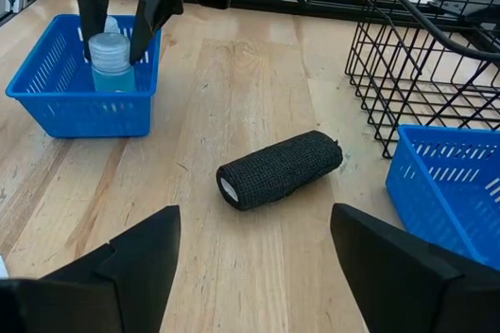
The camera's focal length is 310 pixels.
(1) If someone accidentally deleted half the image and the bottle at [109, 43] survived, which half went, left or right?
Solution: right
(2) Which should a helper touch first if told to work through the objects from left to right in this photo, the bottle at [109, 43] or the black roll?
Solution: the bottle
